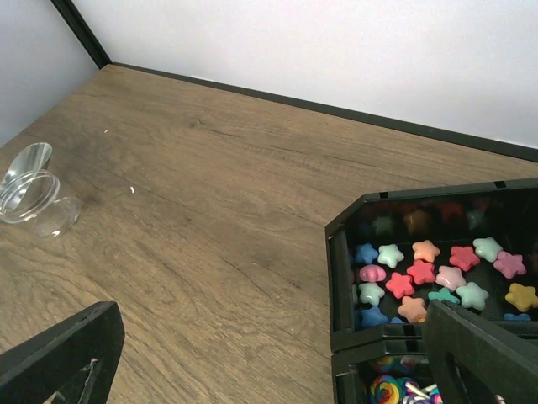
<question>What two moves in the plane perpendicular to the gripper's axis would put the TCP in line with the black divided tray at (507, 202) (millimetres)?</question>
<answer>Right 193 mm, then down 41 mm.</answer>
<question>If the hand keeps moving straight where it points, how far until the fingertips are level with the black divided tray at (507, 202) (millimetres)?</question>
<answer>~172 mm.</answer>
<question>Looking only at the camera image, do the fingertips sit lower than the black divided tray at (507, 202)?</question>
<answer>Yes.</answer>
